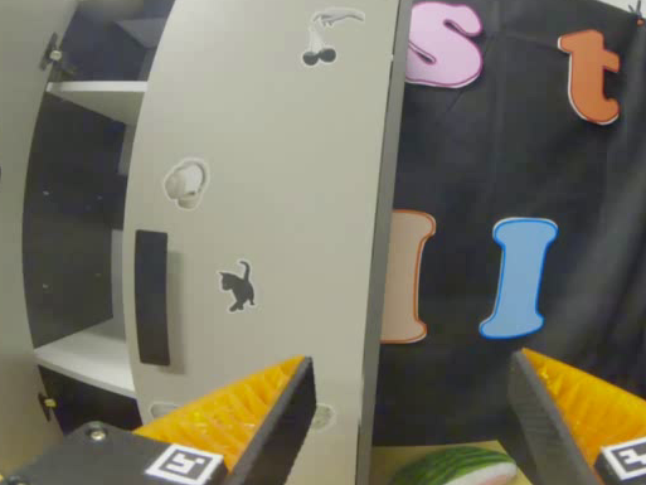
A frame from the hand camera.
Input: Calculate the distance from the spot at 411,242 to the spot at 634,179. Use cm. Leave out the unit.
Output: 58.3
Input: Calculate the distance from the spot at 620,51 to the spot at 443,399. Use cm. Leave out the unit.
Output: 109.2
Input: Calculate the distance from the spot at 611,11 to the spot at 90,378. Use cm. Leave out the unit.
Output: 149.1
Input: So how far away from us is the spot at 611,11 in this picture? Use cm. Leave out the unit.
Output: 71.3
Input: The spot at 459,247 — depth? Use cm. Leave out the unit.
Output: 77.6
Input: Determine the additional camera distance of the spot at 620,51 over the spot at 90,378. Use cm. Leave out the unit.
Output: 19.5
